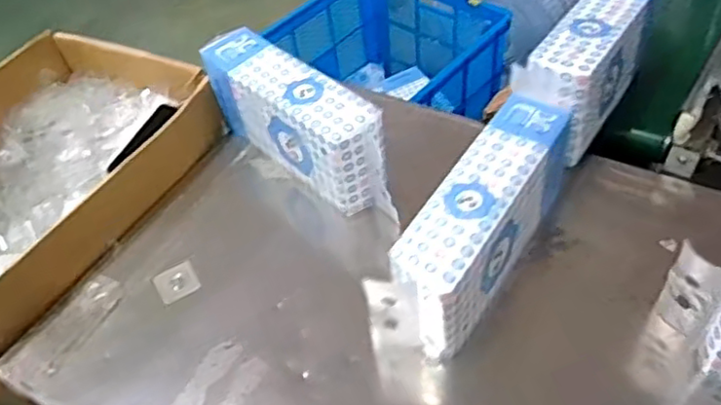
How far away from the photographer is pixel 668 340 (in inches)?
34.48

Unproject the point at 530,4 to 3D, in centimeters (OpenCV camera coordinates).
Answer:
(63.3, -73.8, 238.9)

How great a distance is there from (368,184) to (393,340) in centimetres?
24.1

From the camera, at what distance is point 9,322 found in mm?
899

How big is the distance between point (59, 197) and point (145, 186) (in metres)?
0.218

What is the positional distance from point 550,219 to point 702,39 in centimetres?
109.4

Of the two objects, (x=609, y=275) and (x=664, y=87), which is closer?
(x=609, y=275)

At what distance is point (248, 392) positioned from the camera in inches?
32.15

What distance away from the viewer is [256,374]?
83.1 cm

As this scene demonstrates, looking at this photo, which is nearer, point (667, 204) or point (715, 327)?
point (715, 327)

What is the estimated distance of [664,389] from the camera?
0.910 meters

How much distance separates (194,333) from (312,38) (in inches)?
63.19

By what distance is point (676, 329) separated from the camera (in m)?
0.836

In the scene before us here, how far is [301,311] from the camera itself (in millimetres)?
903

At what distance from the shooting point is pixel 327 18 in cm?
236.7

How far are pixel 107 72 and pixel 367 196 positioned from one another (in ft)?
2.028

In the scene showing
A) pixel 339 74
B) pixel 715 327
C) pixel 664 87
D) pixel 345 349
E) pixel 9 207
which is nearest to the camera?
pixel 715 327

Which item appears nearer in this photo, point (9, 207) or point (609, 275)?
point (609, 275)

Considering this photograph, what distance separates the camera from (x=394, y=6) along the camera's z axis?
2514 millimetres

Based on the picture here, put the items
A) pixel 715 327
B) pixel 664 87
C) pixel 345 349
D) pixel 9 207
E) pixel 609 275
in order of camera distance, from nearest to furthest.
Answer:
pixel 715 327, pixel 345 349, pixel 609 275, pixel 9 207, pixel 664 87

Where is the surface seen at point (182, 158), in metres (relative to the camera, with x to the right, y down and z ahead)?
(-0.305, -0.076, 1.102)

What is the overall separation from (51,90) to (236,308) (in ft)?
2.071

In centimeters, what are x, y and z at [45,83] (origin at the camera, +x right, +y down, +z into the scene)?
(-62.4, -23.6, 126.9)
